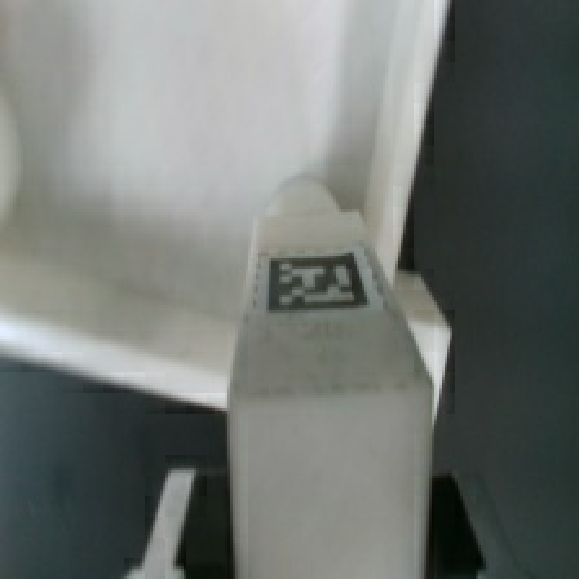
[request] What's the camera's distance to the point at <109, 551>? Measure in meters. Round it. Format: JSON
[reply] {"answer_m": 0.18}
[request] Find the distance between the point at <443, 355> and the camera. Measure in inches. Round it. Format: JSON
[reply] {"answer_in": 5}
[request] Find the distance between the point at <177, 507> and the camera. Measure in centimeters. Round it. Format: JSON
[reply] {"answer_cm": 8}
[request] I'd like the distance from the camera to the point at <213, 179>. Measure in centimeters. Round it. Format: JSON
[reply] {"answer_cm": 14}
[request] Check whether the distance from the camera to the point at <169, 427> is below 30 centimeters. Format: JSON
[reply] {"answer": true}
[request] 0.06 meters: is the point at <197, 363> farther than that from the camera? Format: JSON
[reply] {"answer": true}
